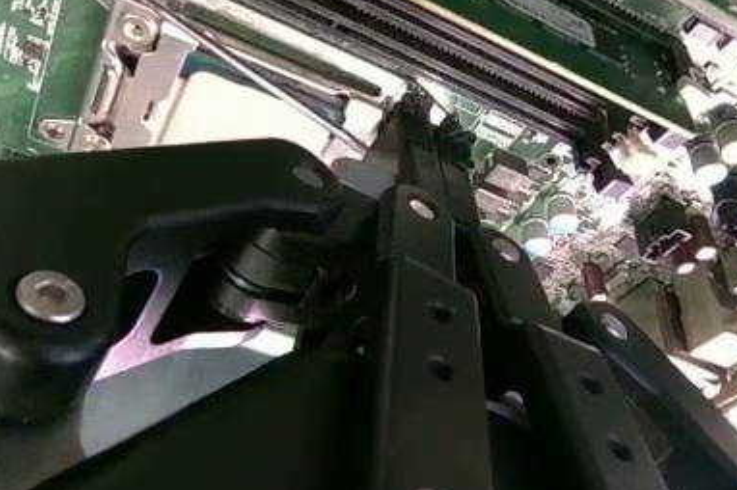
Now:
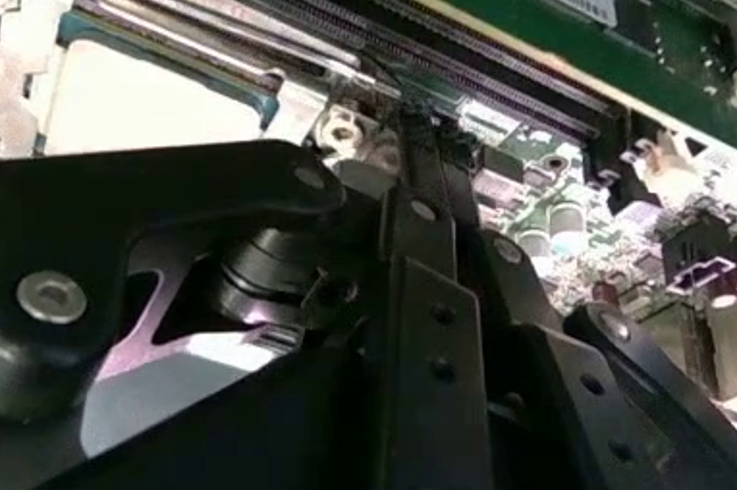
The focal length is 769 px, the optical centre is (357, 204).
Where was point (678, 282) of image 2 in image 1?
[649, 253]
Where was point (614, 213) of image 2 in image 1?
[597, 191]
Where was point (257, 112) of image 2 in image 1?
[327, 125]
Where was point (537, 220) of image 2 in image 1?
[537, 210]
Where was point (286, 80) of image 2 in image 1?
[351, 99]
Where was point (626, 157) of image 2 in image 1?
[604, 147]
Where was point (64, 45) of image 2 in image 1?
[184, 77]
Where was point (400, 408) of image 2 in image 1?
on the gripper
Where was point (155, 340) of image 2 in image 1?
on the gripper
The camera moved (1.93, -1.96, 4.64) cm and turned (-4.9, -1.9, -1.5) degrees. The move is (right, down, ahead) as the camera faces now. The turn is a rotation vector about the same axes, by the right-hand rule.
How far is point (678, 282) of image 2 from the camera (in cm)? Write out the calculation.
Match in image 1: (649, 253)
Lens distortion: small
Without the rotation = (649, 253) rotated by (4.9, 1.9, 1.5) degrees = (677, 195)
Disparity in y = 195 - 282 = -87 px
Pixels from centre = 195 - 204 = -9 px
Depth = (focal length * move down - pixels from centre * move ahead) / disparity = (769 * (-1.96) - (-9) * 4.64) / (-87) = (-1507.24 - (-41.76)) / (-87) = -1465.48 / (-87) = 16.8 cm
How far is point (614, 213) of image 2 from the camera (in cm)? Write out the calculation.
Match in image 1: (597, 191)
Lens distortion: small
Without the rotation = (597, 191) rotated by (4.9, 1.9, 1.5) degrees = (628, 131)
Disparity in y = 131 - 213 = -82 px
Pixels from centre = 131 - 204 = -73 px
Depth = (focal length * move down - pixels from centre * move ahead) / disparity = (769 * (-1.96) - (-73) * 4.64) / (-82) = (-1507.24 - (-338.72)) / (-82) = -1168.52 / (-82) = 14.3 cm
